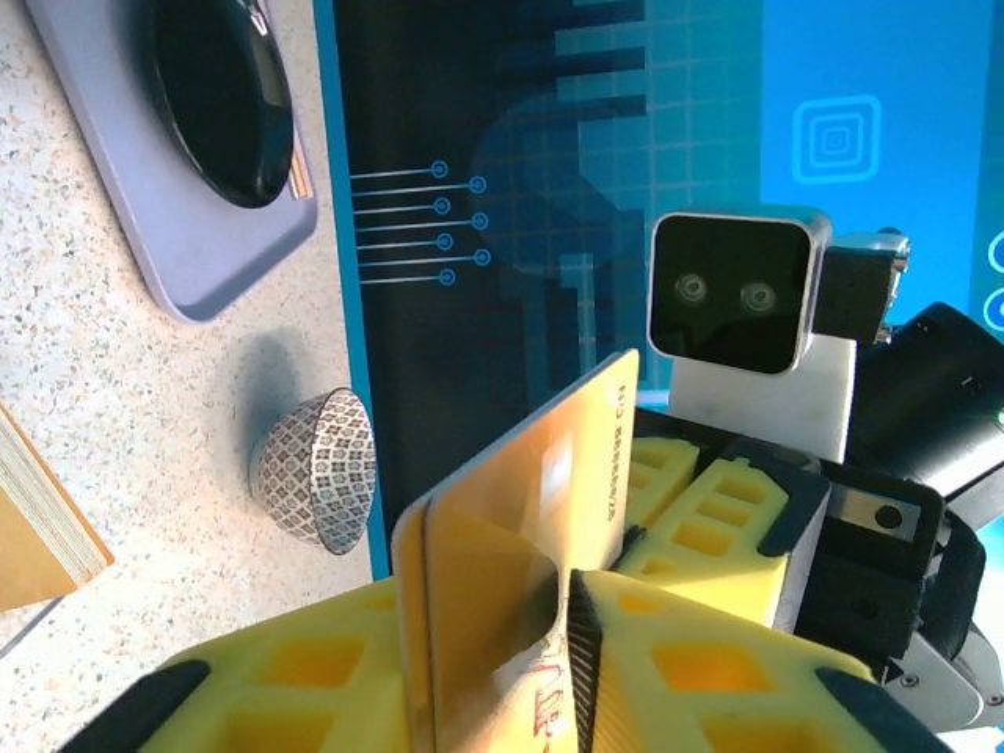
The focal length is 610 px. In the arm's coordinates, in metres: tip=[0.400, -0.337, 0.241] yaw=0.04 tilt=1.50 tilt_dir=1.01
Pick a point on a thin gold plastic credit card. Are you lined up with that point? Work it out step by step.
Thin gold plastic credit card: at (527, 518)
Spot straight below the gripper: (510, 599)
Gap right in the picture ≈ -0.020 m (measured in the arm's xy plane; from this camera angle, the point appears right of the landing spot)
Gap up in the picture ≈ 0.008 m
Picture right, in the arm's axes = (cos(yaw), sin(yaw)) = (cos(0.04), sin(0.04)) = (0.999, 0.040)
Picture up, in the arm's axes = (-sin(yaw), cos(yaw)) = (-0.040, 0.999)
Move = gap right * picture right + gap up * picture up = -0.020 * (0.999, 0.040) + 0.008 * (-0.040, 0.999) = (-0.020, 0.007) m
New position = tip + move = (0.400, -0.337) + (-0.020, 0.007) = (0.380, -0.330) m
Distance to move = sqrt((-0.020)^2 + 0.007^2) = 0.021 m
Lined up (within 0.02 m)? 0.021 >= 0.02, so no
